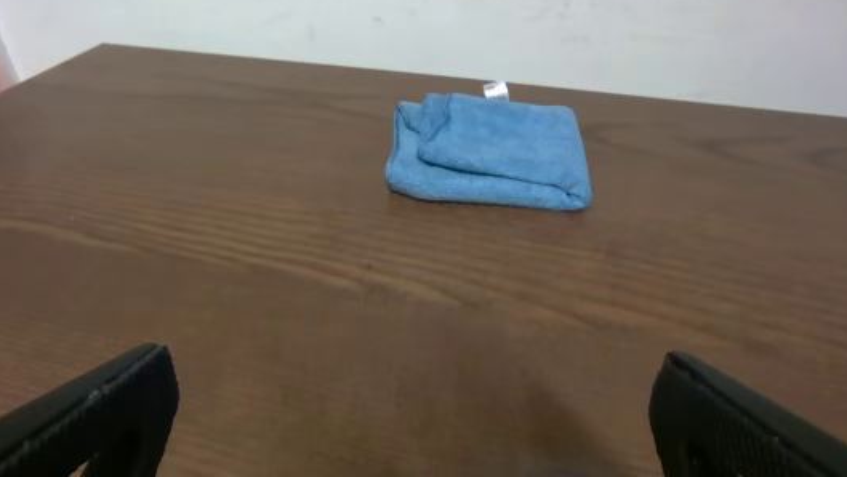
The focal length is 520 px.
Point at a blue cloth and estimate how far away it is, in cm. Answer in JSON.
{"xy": [482, 151], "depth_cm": 41.7}
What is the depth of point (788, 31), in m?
0.539
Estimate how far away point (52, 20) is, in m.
0.721
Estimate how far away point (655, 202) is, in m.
0.412
